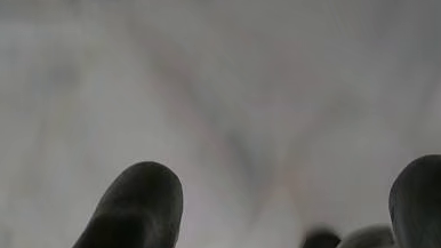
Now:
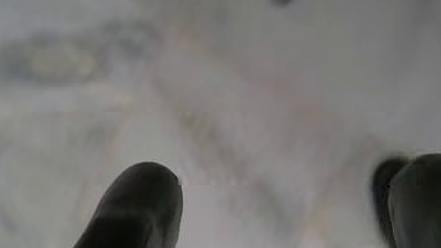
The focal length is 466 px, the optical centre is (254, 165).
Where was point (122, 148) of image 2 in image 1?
[87, 91]
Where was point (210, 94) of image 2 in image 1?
[186, 41]
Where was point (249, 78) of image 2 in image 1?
[228, 27]
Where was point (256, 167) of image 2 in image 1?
[228, 120]
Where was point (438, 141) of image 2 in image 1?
[411, 106]
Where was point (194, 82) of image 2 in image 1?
[170, 27]
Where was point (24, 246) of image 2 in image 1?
out of view
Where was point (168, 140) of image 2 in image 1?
[137, 85]
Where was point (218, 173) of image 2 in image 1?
[189, 124]
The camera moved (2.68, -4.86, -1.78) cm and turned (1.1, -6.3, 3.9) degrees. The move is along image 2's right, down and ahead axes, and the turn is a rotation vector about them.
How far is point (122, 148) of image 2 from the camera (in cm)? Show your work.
Same point in image 1: (87, 91)
Lens distortion: small
With the camera's turn undone = (87, 91) rotated by (-1.1, 6.3, -3.9) degrees = (139, 112)
Shift in y = 112 − 148 = -36 px
Pixels from centre = 112 − 165 = -53 px
Depth = (focal length × move down − pixels from centre × move ahead) ÷ shift = (466 × (-4.86) − (-53) × (-1.78)) ÷ (-36) = (-2264.76 − 94.34) ÷ (-36) = -2359.1 ÷ (-36) = 65.5 cm
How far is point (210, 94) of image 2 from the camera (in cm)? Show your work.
Same point in image 1: (186, 41)
Lens distortion: small
With the camera's turn undone = (186, 41) rotated by (-1.1, 6.3, -3.9) degrees = (230, 55)
Shift in y = 55 − 94 = -39 px
Pixels from centre = 55 − 165 = -110 px
Depth = (focal length × move down − pixels from centre × move ahead) ÷ shift = (466 × (-4.86) − (-110) × (-1.78)) ÷ (-39) = (-2264.76 − 195.8) ÷ (-39) = -2460.56 ÷ (-39) = 63.1 cm
